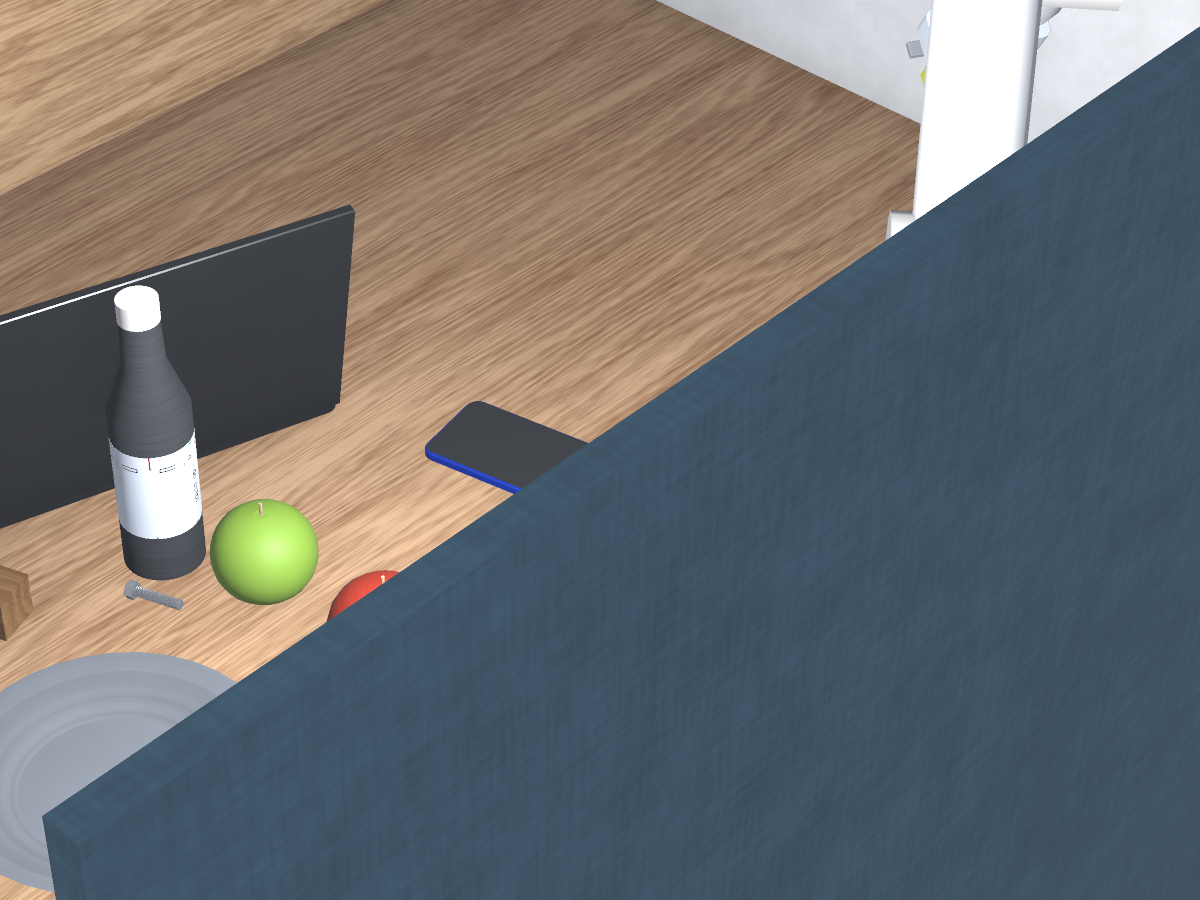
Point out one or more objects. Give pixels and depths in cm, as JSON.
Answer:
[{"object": "laptop", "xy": [219, 341], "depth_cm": 193.2}]

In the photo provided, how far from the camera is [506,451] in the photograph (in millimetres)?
2024

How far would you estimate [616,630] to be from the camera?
1.16 m

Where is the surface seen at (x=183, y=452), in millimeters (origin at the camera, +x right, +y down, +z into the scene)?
(-293, 2, 1855)

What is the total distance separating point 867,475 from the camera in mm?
1275

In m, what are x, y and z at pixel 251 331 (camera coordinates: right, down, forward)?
(-0.256, -0.087, 1.944)

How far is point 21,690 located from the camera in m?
1.80

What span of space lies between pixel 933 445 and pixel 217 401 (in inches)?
31.73

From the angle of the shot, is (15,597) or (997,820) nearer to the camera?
(997,820)

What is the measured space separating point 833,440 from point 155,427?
0.73m

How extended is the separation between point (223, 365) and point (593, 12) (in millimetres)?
752

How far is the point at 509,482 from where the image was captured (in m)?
2.00

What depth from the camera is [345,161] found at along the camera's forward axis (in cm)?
234.5

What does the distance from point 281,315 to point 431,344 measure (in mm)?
216

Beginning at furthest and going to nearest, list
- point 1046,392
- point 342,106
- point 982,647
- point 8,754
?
point 342,106, point 8,754, point 982,647, point 1046,392

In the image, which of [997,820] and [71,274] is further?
[71,274]

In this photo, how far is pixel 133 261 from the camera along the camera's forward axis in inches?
87.44

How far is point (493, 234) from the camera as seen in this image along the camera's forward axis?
2263mm
